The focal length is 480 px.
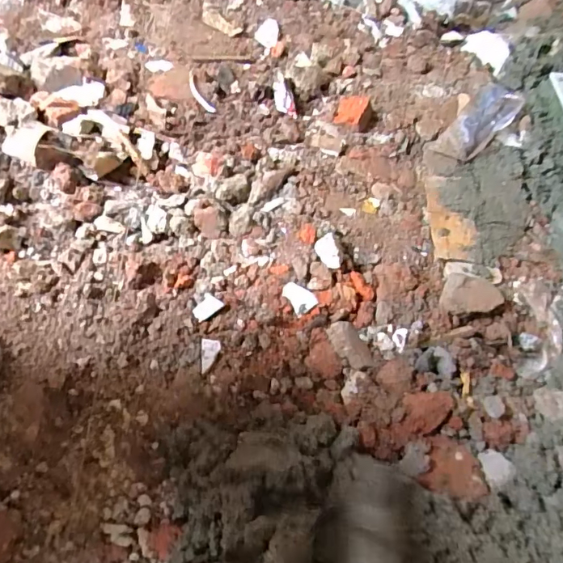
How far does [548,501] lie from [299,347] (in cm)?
28.6

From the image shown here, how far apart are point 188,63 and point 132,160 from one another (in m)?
0.25

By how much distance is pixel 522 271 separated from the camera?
61.4cm

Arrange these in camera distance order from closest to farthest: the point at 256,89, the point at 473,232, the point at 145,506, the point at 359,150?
the point at 145,506 → the point at 473,232 → the point at 359,150 → the point at 256,89

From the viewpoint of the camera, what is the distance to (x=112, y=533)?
449 mm

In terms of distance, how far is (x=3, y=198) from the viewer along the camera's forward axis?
0.63 m

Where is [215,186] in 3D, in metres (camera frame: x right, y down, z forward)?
(-0.088, -0.127, 0.647)

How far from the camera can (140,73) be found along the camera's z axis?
78.4 centimetres

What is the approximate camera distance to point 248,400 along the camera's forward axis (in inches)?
20.37

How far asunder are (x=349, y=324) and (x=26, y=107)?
54.3 centimetres

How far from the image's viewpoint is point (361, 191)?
0.66m

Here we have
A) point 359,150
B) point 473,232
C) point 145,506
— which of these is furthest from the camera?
point 359,150

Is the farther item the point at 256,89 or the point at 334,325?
the point at 256,89

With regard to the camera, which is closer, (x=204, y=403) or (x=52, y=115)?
(x=204, y=403)

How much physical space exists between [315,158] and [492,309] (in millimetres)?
308

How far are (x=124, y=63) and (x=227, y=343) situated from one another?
52.8 centimetres

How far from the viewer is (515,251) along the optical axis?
0.63m

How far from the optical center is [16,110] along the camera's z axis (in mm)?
679

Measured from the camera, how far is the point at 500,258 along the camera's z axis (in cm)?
61.8

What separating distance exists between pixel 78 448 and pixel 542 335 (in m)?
0.53

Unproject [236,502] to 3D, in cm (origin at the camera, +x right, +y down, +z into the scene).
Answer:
(-3.8, 18.9, 41.4)

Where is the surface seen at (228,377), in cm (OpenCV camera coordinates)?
(-5.7, 10.3, 52.1)

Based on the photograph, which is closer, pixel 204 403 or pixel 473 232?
pixel 204 403
